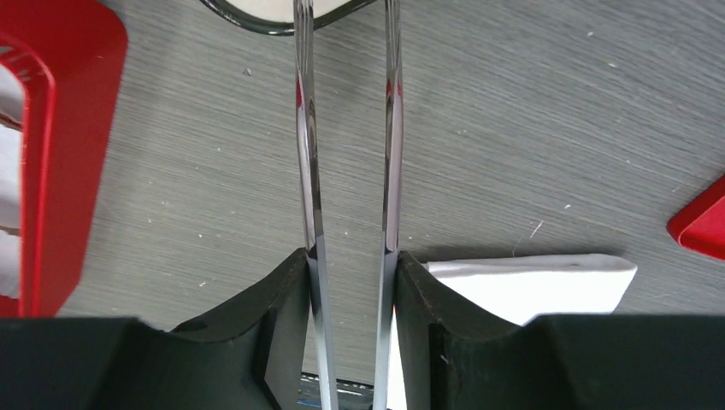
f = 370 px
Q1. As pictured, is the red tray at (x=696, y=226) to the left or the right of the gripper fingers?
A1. Right.

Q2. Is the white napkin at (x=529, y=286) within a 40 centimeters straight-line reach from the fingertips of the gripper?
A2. Yes.

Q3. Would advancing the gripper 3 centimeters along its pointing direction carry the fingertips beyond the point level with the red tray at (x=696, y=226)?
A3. No.

